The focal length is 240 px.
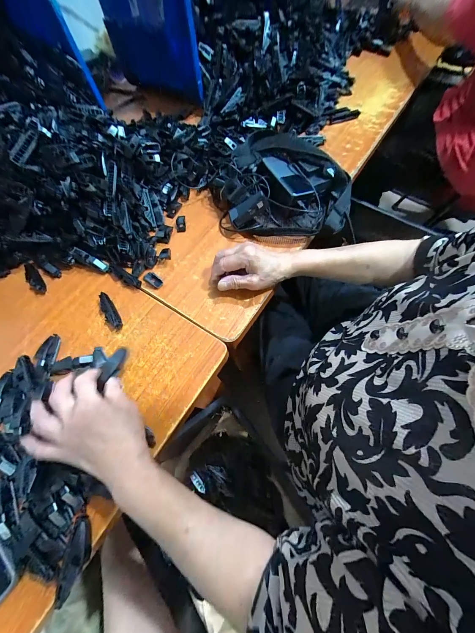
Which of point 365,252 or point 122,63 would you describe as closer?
point 365,252

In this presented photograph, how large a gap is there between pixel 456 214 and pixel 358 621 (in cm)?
121.1

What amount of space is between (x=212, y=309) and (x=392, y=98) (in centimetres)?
84.5

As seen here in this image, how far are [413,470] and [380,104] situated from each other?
0.94 metres

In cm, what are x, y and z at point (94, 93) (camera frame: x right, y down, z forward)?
(-34.2, -53.4, 58.0)

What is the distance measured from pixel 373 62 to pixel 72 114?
0.96 meters

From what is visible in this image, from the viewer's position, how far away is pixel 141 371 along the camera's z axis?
14.92 inches

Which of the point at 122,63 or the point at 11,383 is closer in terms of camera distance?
the point at 11,383

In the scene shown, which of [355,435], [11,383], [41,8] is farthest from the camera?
[41,8]

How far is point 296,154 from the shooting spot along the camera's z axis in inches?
19.33

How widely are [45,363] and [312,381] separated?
0.41 meters

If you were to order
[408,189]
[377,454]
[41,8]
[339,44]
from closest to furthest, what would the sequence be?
[377,454] → [41,8] → [339,44] → [408,189]

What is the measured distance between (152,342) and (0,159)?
16.82 inches

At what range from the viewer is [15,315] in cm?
43.4

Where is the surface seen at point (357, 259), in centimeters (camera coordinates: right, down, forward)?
(19.6, -9.2, 39.4)

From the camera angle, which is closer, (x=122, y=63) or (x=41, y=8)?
(x=41, y=8)

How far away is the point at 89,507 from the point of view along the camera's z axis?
0.31 m

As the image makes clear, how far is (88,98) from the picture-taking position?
56.9 cm

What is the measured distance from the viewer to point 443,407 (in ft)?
0.53

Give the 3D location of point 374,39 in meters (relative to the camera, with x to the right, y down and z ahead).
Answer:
(0.481, -0.976, 0.852)

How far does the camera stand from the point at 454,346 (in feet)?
0.56

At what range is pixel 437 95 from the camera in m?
0.79

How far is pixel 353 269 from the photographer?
15.66 inches
